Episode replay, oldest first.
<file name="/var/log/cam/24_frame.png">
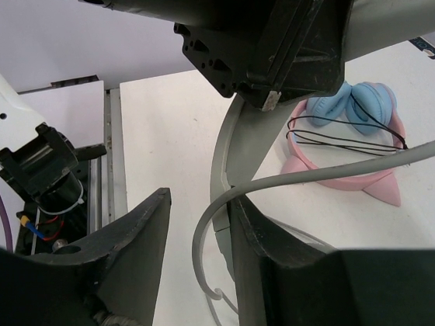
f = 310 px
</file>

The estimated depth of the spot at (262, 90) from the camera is 12 cm.
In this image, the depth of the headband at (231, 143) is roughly 16 cm.
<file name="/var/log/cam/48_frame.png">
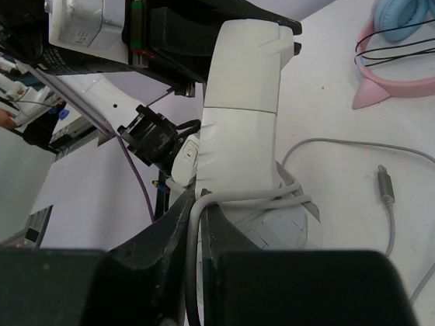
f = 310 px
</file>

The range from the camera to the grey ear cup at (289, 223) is 17 cm.
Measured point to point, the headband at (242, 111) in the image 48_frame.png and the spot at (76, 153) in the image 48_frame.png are 92 cm apart.
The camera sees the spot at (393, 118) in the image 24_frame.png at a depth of 48 cm.
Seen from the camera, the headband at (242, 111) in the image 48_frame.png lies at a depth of 16 cm.
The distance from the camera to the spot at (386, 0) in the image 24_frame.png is 14 cm.
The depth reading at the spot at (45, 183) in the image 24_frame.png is 36 cm.
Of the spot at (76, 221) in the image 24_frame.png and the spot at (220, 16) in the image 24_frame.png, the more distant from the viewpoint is the spot at (76, 221) in the image 24_frame.png.
